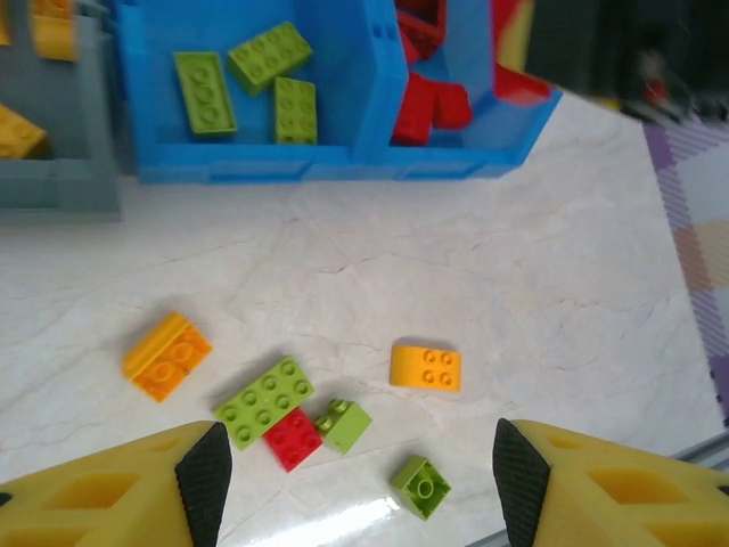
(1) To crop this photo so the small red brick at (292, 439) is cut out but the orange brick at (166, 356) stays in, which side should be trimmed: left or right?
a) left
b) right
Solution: b) right
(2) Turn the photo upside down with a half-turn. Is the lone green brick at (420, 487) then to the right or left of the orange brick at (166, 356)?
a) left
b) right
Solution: a) left
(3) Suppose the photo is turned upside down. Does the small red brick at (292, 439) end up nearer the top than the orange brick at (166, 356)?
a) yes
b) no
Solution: a) yes
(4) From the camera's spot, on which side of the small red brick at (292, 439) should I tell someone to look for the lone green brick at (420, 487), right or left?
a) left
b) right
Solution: b) right
